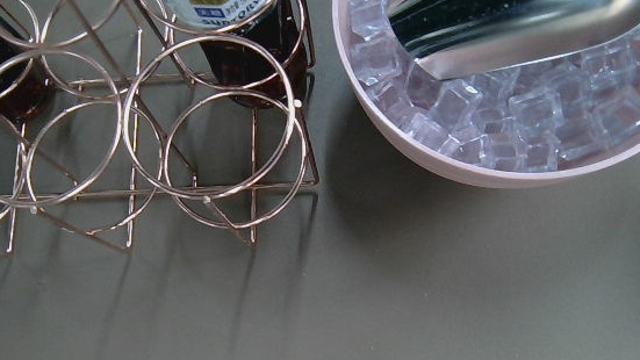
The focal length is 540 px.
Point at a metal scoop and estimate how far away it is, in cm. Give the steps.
Position in the image: (464, 27)
Opposite edges: (393, 29), (631, 29)
Apparent size = 631 − 393 = 238 px
Real size ≈ 12.2 cm
Depth = focal length × real size ÷ apparent size = 540 × 12.2 ÷ 238 = 27.7 cm
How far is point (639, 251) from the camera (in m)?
0.349
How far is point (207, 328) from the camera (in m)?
0.368
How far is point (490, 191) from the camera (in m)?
0.366
